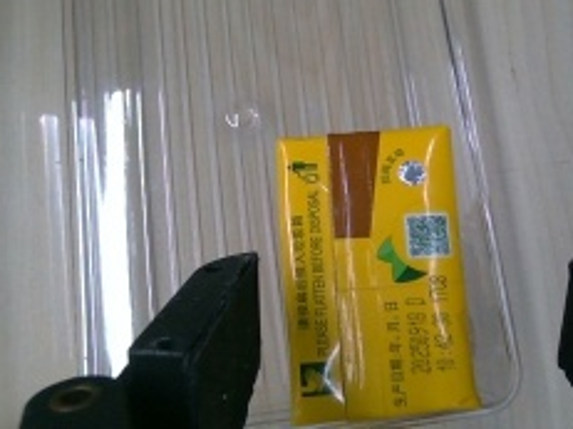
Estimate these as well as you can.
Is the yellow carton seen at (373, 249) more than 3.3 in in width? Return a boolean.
false

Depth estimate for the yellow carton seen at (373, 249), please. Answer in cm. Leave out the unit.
11.5

